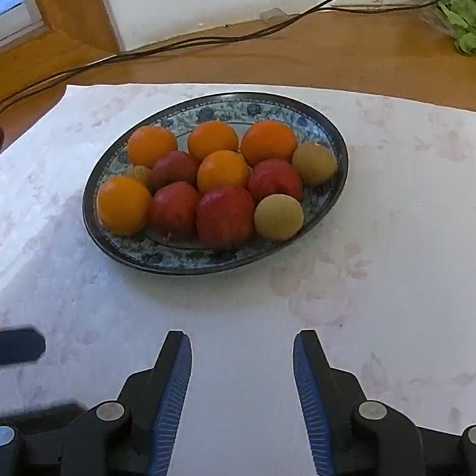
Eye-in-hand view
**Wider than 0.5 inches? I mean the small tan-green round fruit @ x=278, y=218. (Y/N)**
Y

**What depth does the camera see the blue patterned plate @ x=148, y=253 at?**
207 millimetres

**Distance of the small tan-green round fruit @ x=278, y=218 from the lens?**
179 millimetres

